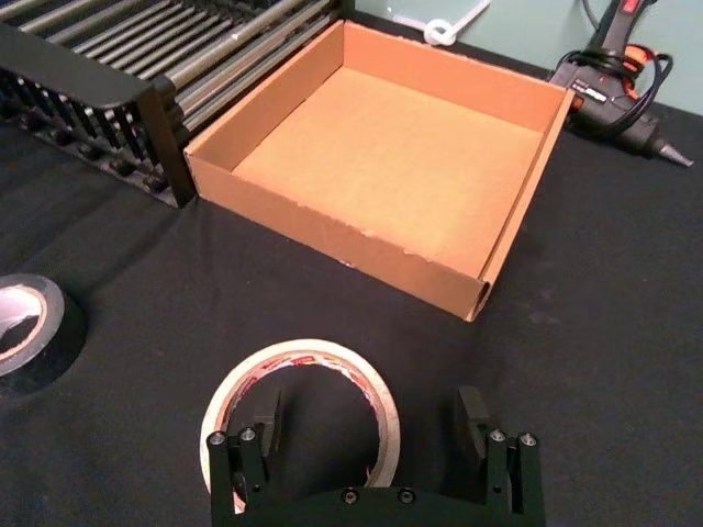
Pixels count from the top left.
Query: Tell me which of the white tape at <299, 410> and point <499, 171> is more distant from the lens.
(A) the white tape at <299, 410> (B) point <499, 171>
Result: B
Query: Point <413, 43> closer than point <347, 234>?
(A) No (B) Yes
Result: A
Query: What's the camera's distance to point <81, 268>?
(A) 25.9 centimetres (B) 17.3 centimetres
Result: A
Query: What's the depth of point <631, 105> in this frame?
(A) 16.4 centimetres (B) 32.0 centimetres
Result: B
